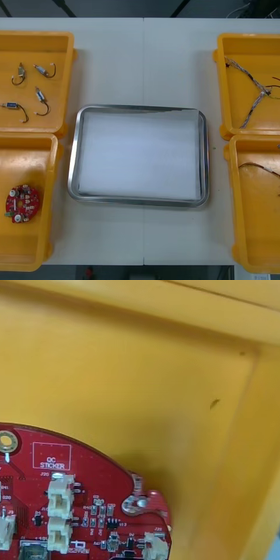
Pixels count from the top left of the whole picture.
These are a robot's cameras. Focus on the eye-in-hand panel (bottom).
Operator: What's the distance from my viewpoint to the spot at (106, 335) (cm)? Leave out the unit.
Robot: 22.1
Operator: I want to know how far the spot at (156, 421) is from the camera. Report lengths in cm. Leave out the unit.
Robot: 24.5
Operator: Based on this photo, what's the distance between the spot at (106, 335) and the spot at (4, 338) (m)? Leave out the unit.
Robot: 0.063
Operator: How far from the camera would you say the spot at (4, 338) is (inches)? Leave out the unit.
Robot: 8.4
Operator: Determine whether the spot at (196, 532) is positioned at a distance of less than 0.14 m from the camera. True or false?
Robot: false
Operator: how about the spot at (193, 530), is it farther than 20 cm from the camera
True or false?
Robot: true
